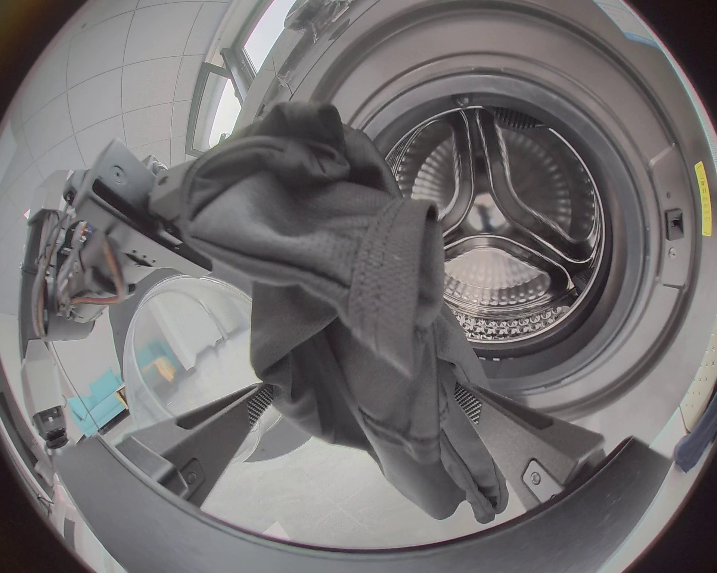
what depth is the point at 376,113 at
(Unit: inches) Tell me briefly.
The depth of the point at 376,113 is 5.3 inches.
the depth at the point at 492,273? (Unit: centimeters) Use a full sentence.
The z-distance from the camera to the point at 492,273 is 39.5 centimeters.
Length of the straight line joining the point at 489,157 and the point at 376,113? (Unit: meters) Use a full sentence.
The direct distance between the point at 489,157 and the point at 376,113 works out to 0.296 meters.
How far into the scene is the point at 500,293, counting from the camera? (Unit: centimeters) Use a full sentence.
Seen from the camera, the point at 500,293 lies at a depth of 39.6 centimeters.
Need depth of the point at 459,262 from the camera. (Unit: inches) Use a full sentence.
The point at 459,262 appears at a camera distance of 17.3 inches.
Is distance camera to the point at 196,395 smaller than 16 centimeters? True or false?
false
